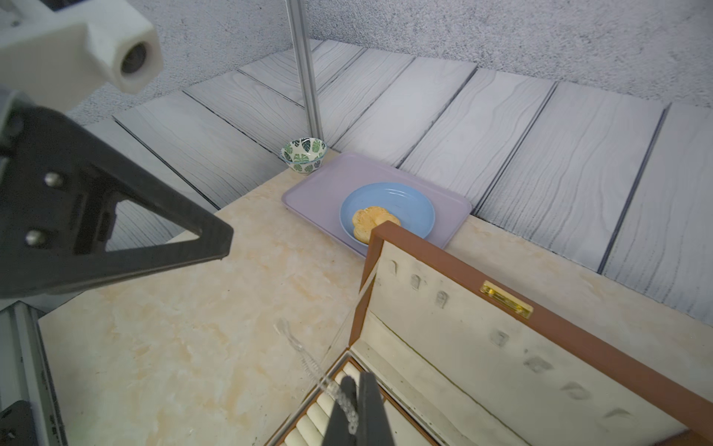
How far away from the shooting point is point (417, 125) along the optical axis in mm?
565

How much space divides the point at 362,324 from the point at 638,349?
0.39 metres

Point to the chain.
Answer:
[308,365]

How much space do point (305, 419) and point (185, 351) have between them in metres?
0.24

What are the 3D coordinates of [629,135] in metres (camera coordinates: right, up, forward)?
(0.393, 0.136, 0.353)

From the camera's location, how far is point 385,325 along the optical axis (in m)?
0.28

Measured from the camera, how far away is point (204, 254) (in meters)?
0.12

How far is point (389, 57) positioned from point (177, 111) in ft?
1.49

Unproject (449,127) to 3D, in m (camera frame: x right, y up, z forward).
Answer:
(0.204, 0.215, 0.523)

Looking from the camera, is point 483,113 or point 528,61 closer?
point 528,61

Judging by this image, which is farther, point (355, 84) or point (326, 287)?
point (355, 84)

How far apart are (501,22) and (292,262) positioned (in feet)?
1.71

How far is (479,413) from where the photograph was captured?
0.23m

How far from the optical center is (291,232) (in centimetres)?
52.5

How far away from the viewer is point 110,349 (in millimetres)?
392

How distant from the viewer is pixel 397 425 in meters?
0.26

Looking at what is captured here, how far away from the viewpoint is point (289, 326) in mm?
398

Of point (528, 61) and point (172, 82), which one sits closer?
point (528, 61)
